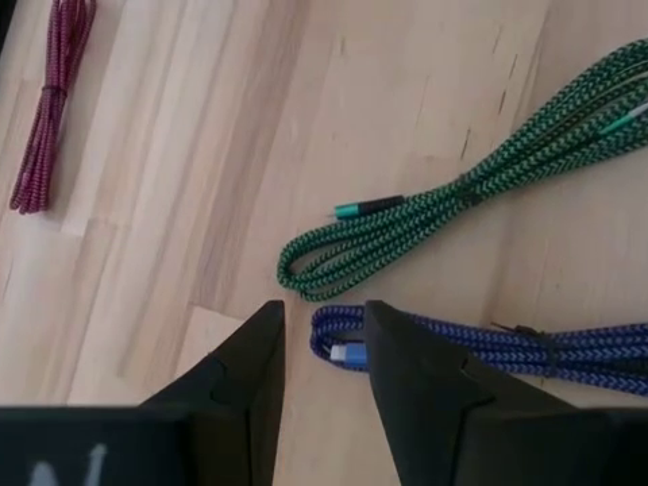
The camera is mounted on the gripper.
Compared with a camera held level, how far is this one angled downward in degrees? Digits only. 67
